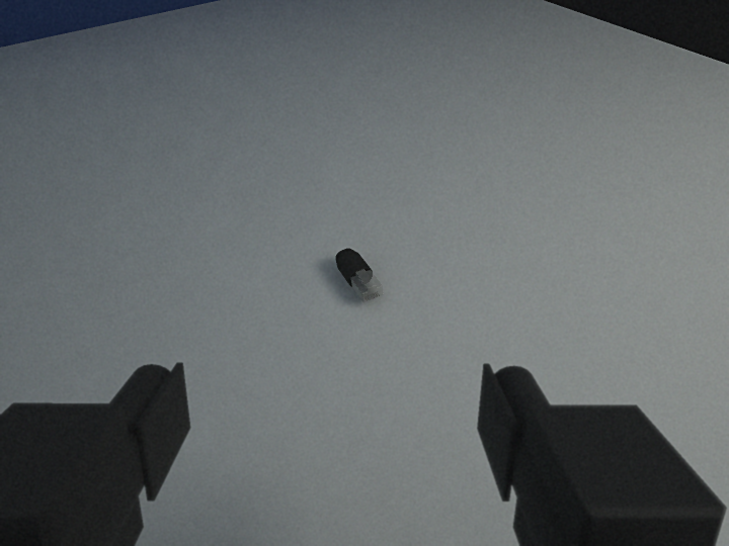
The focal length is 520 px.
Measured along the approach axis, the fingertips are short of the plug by 0.141 meters.
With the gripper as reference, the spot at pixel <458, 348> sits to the right.
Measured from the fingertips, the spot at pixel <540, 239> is 0.200 meters away.
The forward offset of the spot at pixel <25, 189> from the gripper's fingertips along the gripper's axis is 0.302 meters.
